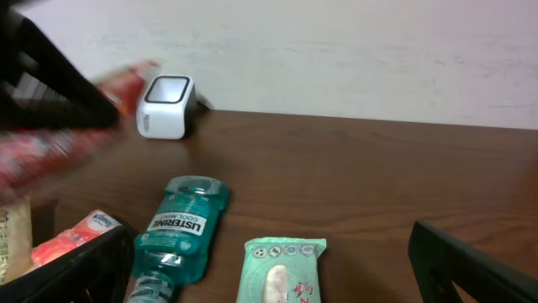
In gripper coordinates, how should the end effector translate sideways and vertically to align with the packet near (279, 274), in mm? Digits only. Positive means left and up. -11, -122
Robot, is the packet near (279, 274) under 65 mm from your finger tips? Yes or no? no
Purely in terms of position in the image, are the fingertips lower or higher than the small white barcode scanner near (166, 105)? lower
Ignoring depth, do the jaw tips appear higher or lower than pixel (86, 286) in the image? higher
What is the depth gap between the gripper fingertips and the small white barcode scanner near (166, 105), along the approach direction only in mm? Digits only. 392
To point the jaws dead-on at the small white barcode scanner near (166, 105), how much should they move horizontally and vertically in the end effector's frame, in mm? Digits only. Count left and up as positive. +177, -55
